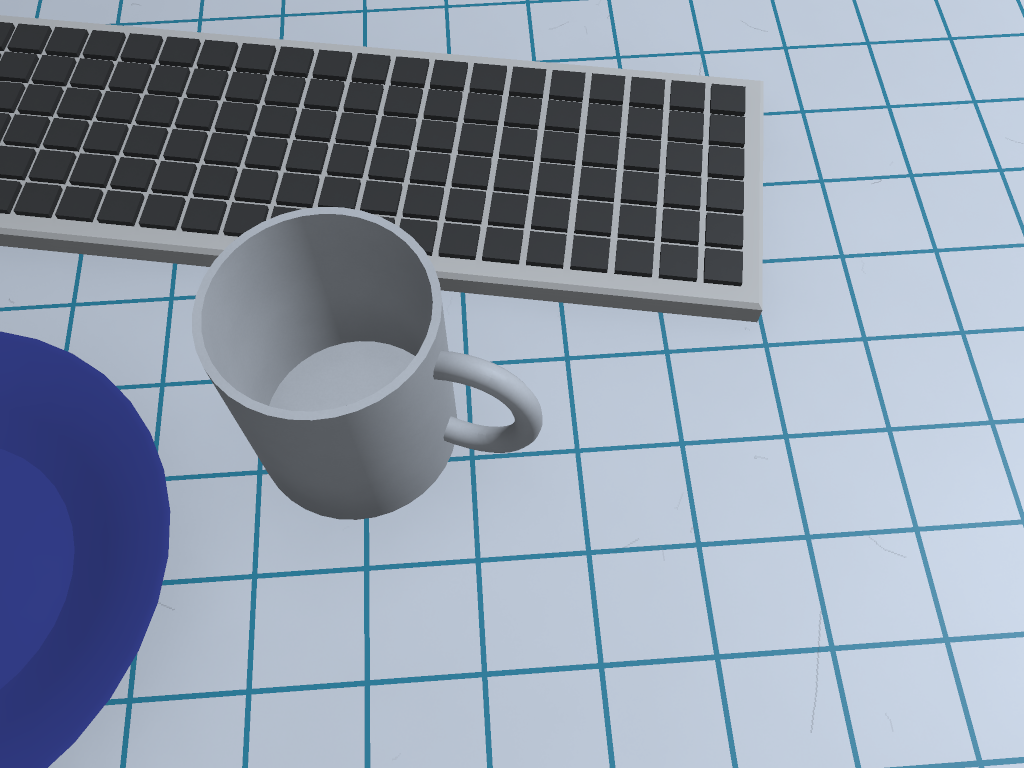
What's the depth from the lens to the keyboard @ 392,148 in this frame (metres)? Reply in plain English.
Approximately 0.448 m.
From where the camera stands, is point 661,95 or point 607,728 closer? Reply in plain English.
That would be point 607,728.
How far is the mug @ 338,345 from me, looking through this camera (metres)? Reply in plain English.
It's roughly 0.412 m from the lens.
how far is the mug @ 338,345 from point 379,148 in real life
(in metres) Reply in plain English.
Approximately 0.098 m.
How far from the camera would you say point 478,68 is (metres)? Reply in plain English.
About 0.466 m from the camera.
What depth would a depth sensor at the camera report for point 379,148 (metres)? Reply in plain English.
It's 0.444 m away.
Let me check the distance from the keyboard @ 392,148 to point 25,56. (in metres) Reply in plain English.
approx 0.189 m
